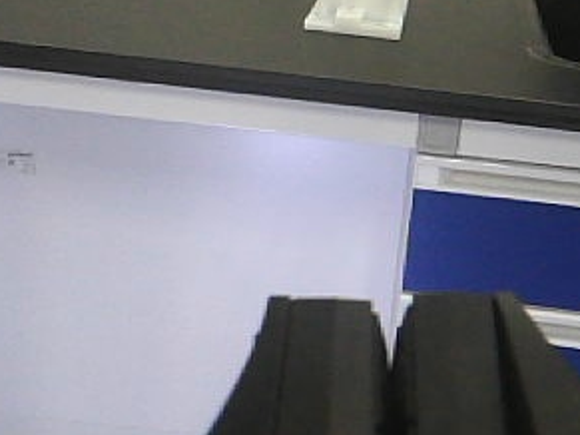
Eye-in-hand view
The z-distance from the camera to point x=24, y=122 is 130.6 cm.
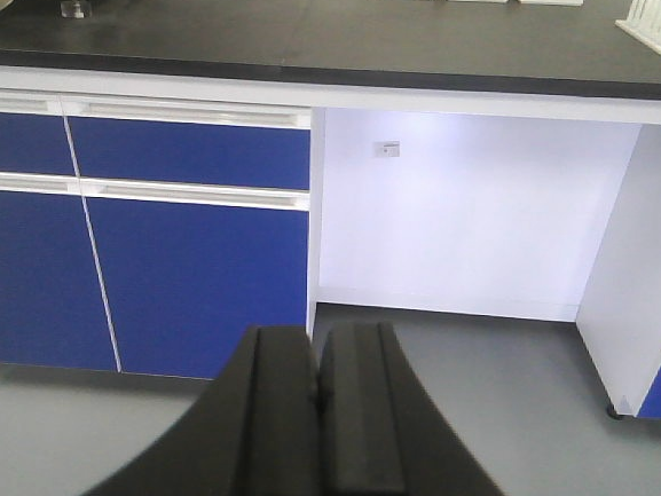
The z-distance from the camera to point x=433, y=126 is 119.5 cm.
